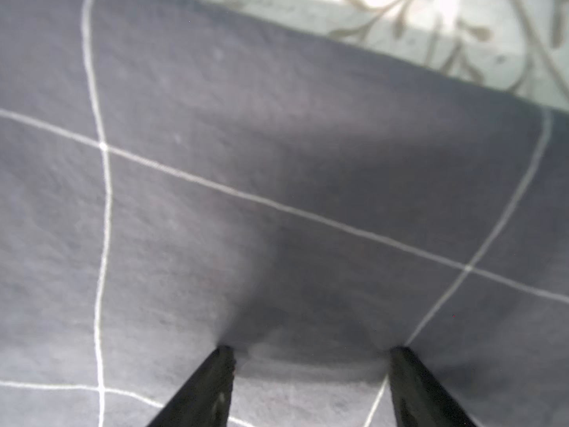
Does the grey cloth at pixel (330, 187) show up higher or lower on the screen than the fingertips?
higher
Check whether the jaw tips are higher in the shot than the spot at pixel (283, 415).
yes
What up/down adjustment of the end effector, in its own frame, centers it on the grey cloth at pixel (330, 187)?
up 61 mm
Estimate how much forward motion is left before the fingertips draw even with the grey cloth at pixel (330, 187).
6 mm
